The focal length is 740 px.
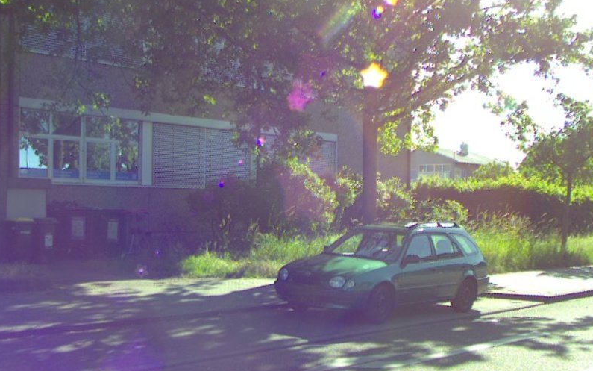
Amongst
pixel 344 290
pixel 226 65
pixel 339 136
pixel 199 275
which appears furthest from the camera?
pixel 339 136

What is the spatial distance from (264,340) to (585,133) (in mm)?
22200

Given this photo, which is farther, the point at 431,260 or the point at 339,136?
the point at 339,136

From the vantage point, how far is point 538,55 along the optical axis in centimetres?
2085

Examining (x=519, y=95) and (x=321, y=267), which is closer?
(x=321, y=267)

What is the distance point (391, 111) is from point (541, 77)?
18.5 ft

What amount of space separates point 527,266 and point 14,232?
530 inches

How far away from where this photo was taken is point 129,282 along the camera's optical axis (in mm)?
13175

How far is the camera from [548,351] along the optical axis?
8970 mm

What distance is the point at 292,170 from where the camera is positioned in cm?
2162

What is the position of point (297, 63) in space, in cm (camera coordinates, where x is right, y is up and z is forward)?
(-3, 169, 1095)

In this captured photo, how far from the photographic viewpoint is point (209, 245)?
18.7 metres

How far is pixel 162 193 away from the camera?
982 inches

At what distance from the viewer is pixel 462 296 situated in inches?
502

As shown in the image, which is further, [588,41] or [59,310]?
[588,41]

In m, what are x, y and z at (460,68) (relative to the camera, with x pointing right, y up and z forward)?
(4.27, 3.00, 21.04)

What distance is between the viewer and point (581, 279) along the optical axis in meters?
17.9

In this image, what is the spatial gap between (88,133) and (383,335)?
15382 mm

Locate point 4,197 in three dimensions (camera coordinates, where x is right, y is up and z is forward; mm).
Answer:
(-6934, -251, 16807)

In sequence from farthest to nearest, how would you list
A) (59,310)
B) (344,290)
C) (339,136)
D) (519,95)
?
(339,136)
(519,95)
(344,290)
(59,310)

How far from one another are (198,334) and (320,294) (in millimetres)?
2414

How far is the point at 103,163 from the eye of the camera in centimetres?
2577

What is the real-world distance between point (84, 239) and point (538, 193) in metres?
20.7
